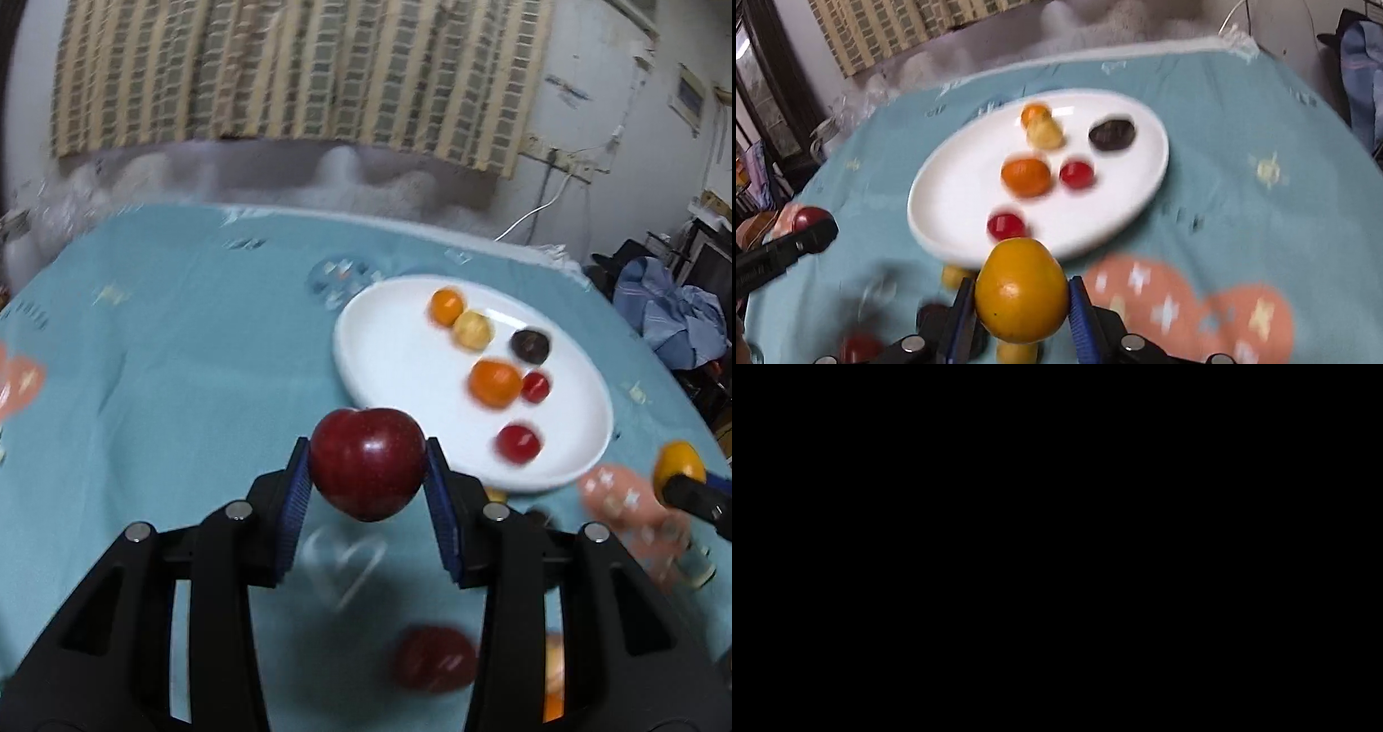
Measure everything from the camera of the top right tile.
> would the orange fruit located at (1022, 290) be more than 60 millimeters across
No
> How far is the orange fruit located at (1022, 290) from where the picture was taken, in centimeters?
About 10.4 centimeters
